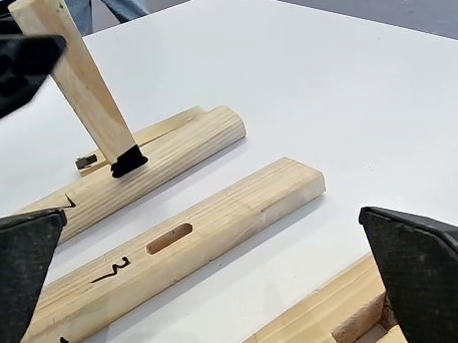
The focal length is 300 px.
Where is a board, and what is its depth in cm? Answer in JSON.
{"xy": [98, 292], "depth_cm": 17.5}
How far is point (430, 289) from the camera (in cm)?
6.7
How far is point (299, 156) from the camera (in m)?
0.258
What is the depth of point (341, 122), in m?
0.280
